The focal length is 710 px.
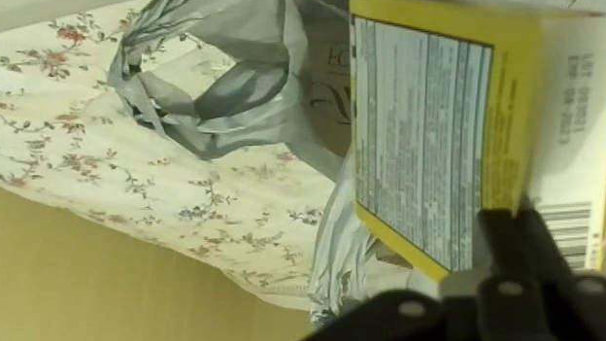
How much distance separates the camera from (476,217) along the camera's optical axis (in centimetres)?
16.2

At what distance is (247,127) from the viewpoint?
0.418 meters

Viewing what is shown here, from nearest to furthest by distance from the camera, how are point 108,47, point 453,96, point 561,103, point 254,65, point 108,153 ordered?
point 561,103 → point 453,96 → point 254,65 → point 108,47 → point 108,153

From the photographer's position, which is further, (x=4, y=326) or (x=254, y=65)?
(x=4, y=326)

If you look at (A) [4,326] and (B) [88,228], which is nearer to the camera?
(A) [4,326]

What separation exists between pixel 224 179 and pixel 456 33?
75.1 centimetres

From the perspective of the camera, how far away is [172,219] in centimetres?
101.6

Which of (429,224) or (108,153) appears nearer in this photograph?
(429,224)

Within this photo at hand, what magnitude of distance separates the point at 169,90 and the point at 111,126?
413mm

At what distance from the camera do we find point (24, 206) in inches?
42.04

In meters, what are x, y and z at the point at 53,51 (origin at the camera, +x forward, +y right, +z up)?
(0.697, -0.229, 0.111)

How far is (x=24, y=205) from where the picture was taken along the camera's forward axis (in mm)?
1068

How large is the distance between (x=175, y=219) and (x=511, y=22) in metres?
0.894

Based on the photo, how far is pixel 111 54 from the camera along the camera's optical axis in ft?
2.290

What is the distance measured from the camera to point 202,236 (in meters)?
1.065

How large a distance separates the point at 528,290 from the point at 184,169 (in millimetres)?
793

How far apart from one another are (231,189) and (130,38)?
54.3 cm

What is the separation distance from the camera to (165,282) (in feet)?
4.105

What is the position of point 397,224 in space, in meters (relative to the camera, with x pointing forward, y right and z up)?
(0.213, 0.029, -0.016)

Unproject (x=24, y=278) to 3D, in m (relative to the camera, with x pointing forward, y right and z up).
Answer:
(1.067, -0.390, -0.153)

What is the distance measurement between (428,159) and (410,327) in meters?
0.086

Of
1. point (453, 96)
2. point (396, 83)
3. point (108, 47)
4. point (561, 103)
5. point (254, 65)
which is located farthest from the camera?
point (108, 47)

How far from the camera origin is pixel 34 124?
0.816 m
